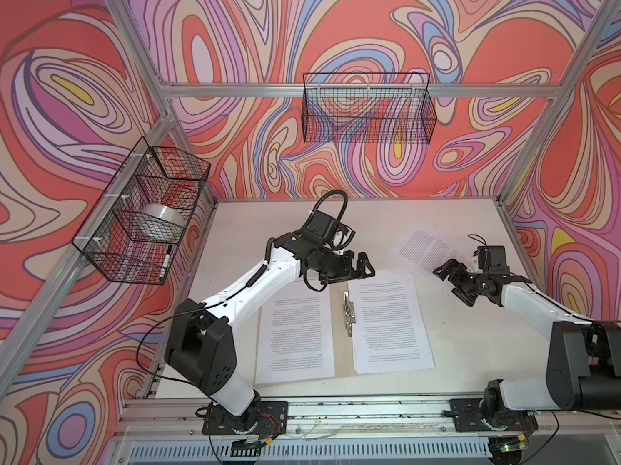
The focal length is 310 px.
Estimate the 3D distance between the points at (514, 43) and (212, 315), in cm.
102.3
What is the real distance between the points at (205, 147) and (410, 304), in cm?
87.2
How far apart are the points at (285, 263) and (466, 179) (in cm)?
93.3
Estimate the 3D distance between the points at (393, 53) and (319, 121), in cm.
30.9
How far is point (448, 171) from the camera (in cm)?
117.6
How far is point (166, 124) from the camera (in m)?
0.928
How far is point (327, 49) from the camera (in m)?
0.865
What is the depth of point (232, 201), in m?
1.262
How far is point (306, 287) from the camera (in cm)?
67.3
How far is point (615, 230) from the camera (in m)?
0.758
